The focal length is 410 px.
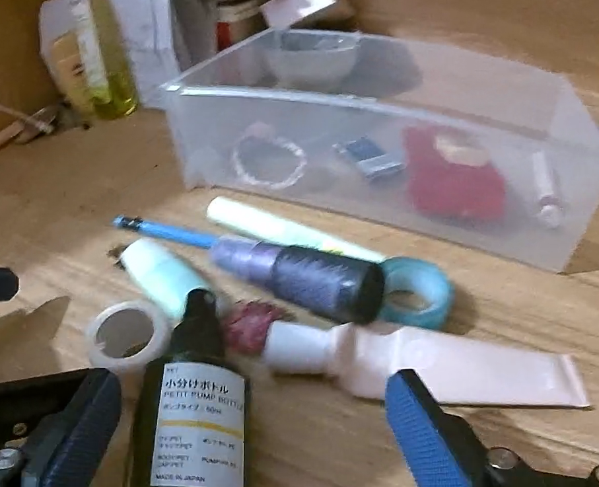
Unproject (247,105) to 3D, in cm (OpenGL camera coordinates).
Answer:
(-2.7, 7.7, -21.6)

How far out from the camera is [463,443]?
7.7cm

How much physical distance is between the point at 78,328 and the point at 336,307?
0.13m

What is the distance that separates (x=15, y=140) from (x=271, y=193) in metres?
0.35

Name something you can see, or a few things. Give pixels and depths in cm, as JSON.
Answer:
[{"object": "dark green pump bottle", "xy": [189, 441], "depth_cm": 10.4}]

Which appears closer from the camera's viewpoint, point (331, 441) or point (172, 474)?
point (172, 474)

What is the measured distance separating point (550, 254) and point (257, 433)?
0.18 metres

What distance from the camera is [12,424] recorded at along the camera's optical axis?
91mm

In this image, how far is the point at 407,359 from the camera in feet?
0.51

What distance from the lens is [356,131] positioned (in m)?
0.20

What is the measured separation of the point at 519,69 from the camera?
0.27 m

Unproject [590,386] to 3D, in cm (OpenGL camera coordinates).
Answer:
(14.2, -6.3, -15.0)

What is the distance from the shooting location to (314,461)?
0.448 feet

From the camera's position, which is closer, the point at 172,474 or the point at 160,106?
the point at 172,474

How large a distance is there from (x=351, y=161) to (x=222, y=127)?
0.08 metres

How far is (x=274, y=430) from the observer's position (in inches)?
5.79

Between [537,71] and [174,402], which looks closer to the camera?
[174,402]

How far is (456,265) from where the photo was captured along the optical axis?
0.21 m
